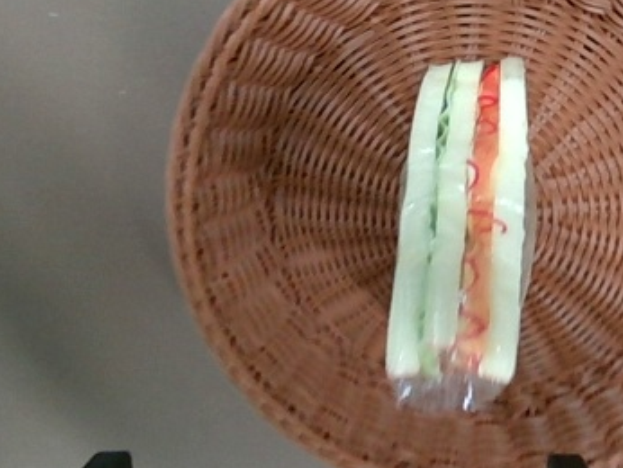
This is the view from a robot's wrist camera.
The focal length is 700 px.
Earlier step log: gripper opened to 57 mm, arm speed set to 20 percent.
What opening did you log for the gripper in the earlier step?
57 mm
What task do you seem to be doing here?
It looks like I'm either picking up a wrapped item from a container or have just placed it there.
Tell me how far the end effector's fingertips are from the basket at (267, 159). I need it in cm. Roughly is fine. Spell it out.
twenty-three centimetres
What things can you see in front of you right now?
A brown woven basket with a plastic-wrapped sandwich in it, on a grey surface, with dark gripper tips at the bottom edge.
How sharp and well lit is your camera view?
Slightly soft and grainy, evenly lit
